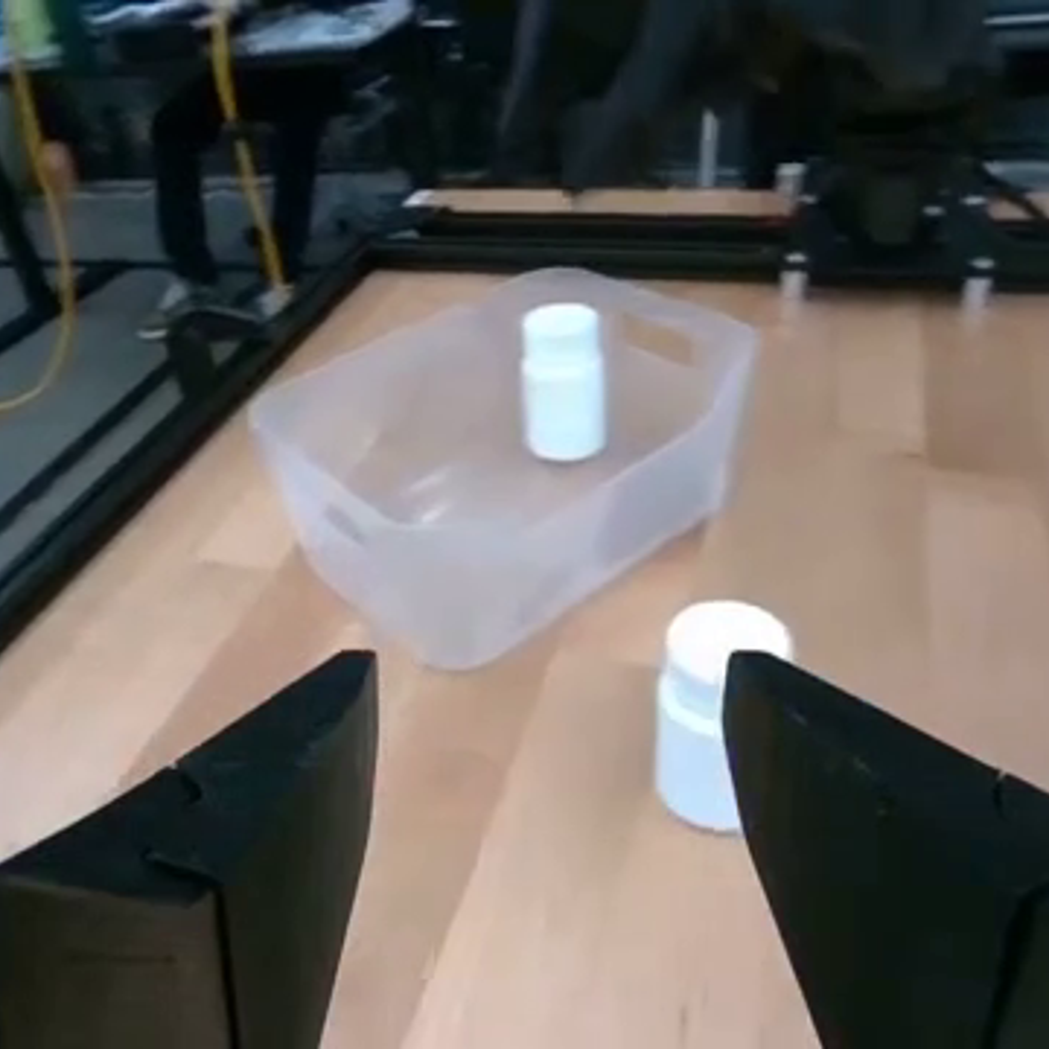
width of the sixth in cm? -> I'd put it at 4.3 cm.
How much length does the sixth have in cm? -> I'd say 7.9 cm.
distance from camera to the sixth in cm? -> Its depth is about 45.5 cm.
